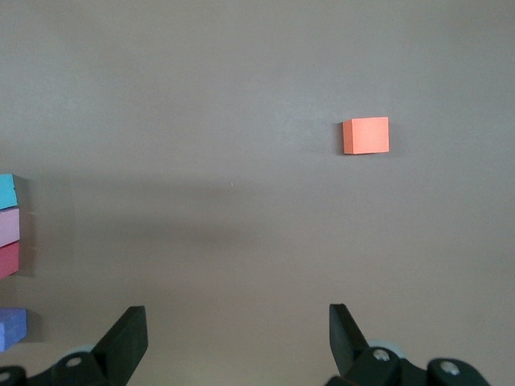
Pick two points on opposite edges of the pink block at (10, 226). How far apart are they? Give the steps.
Real span ≈ 6.7 cm
Edge pixels: (10, 208), (10, 243)
Span in pixels = 243 − 208 = 35 px
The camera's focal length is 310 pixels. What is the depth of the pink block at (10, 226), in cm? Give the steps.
Distance from the camera = focal length × real span / span in pixels = 310 × 6.7 / 35 = 59.3 cm
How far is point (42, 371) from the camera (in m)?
0.653
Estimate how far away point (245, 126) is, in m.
0.580
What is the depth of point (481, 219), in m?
0.604
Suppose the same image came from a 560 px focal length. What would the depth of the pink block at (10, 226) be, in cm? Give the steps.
Distance from the camera = focal length × real span / span in pixels = 560 × 6.7 / 35 = 107.2 cm
